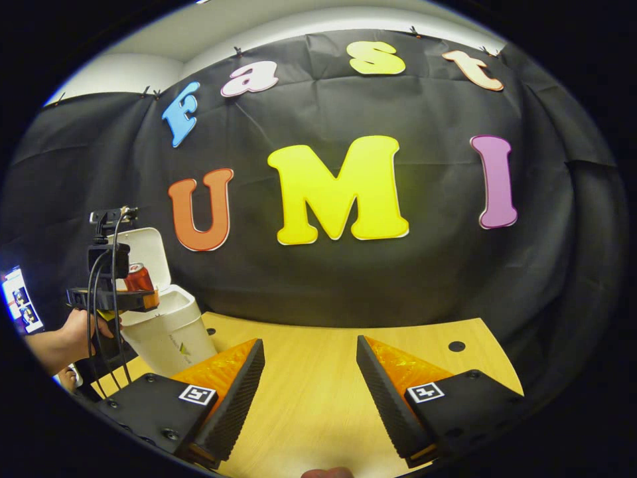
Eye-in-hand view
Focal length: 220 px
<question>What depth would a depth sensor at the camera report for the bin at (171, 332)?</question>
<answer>31.0 centimeters.</answer>
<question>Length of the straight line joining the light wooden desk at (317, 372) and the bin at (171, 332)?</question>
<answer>38.5 centimeters.</answer>
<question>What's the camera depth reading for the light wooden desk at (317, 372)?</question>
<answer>46.8 centimeters.</answer>
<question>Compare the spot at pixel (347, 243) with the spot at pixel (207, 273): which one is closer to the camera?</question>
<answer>The spot at pixel (347, 243).</answer>
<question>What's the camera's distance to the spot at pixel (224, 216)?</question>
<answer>64.2 centimeters.</answer>
